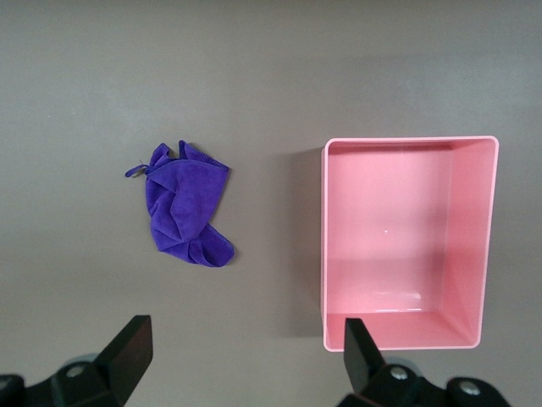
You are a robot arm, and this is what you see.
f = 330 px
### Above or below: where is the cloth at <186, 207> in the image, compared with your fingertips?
Above.

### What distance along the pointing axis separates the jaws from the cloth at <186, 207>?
36.9 centimetres.

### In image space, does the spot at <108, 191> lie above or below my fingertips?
Above.

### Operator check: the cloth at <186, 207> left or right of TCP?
Left.

